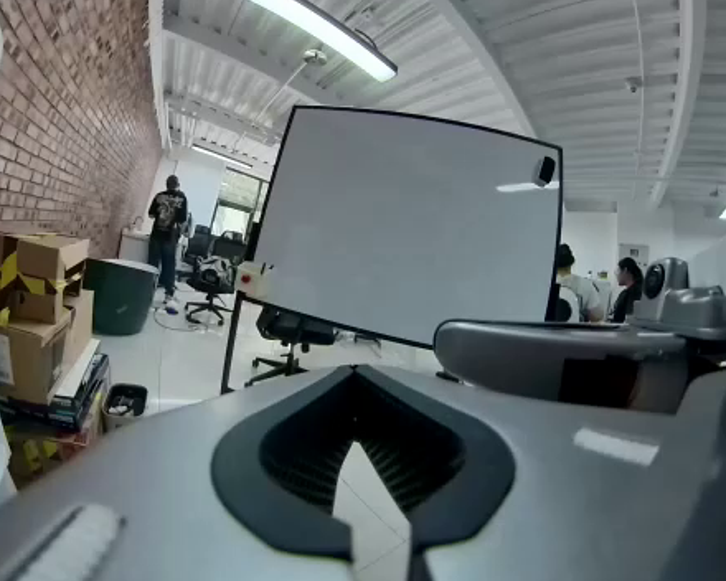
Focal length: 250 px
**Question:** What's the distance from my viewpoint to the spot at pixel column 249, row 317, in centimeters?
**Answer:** 339.3 cm

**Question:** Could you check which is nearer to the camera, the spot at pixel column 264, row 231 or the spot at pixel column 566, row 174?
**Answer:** the spot at pixel column 264, row 231

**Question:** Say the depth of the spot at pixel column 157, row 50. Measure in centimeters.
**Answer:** 116.8 cm

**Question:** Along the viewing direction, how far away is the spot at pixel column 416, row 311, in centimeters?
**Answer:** 92.0 cm

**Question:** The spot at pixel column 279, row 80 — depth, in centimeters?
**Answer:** 191.7 cm

